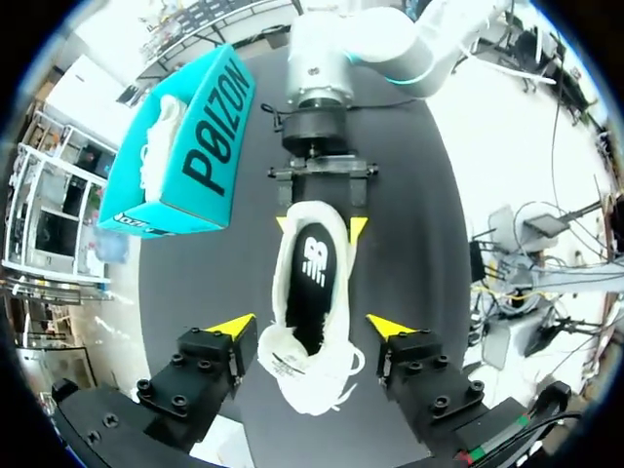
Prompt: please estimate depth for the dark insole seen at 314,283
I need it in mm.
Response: 261 millimeters.

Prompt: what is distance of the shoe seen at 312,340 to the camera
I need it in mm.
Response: 247 millimeters.

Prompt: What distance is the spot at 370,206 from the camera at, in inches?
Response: 11.7 inches.

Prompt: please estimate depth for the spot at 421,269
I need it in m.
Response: 0.263 meters.

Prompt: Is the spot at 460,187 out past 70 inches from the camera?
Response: Nope.

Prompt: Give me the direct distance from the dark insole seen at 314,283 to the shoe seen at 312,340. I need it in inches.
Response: 3.1 inches.

